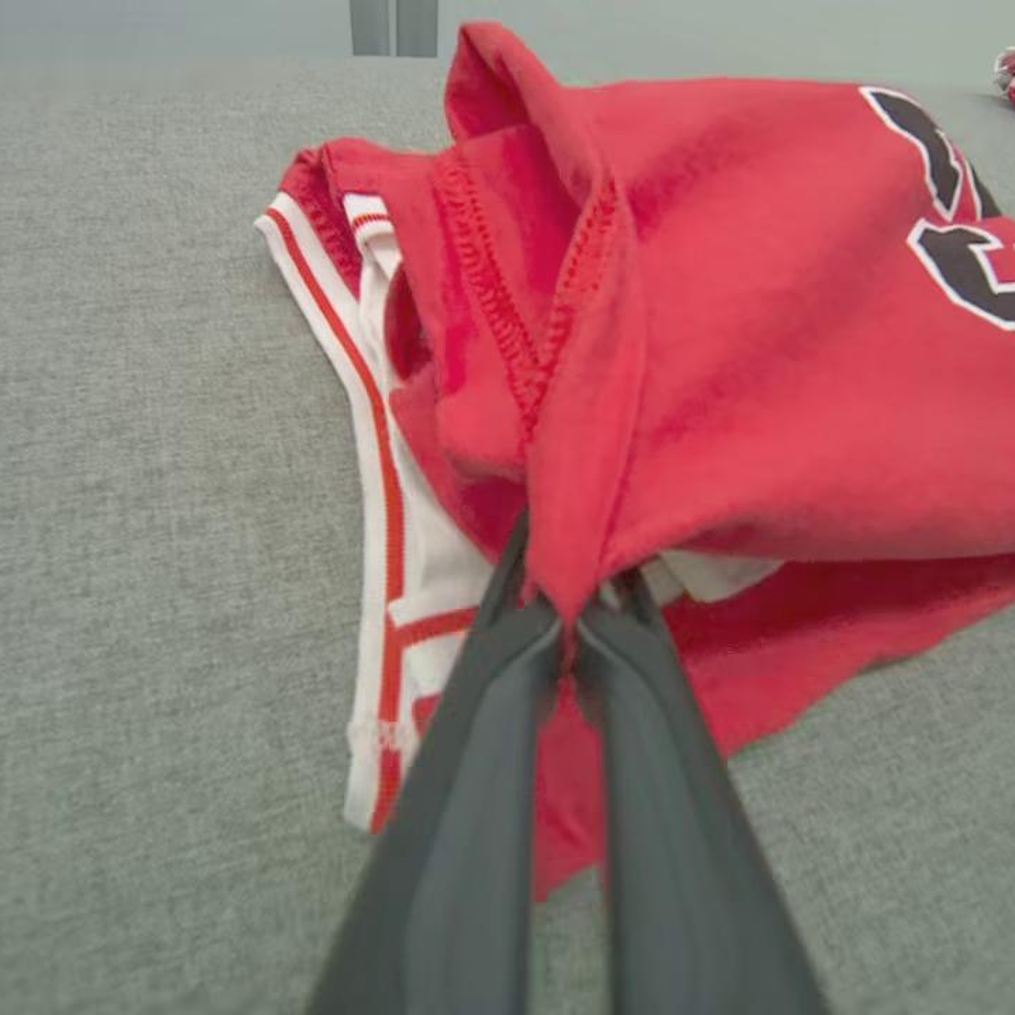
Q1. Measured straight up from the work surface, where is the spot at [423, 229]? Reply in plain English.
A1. Its height is 42mm.

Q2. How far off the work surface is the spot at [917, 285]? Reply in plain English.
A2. It's 39mm up.

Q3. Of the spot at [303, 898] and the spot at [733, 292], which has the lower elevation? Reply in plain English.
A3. It's the spot at [303, 898].

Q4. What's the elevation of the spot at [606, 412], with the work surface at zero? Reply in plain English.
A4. Its height is 52mm.

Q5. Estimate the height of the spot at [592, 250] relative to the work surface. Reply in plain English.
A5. Its height is 56mm.

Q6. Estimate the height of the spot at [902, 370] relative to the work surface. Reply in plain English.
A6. Its height is 36mm.

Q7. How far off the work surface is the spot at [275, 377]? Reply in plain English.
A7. Its height is 0mm.

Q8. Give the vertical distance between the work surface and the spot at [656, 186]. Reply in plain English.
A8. Its height is 51mm.

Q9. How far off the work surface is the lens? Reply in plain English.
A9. It's 127mm up.

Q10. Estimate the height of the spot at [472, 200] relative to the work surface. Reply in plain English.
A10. Its height is 47mm.

